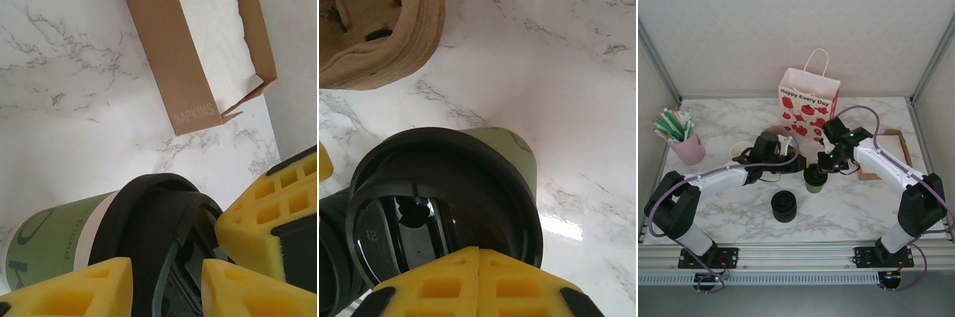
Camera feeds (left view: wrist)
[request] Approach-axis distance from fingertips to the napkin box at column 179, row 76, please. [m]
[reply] Approximately 0.242 metres.
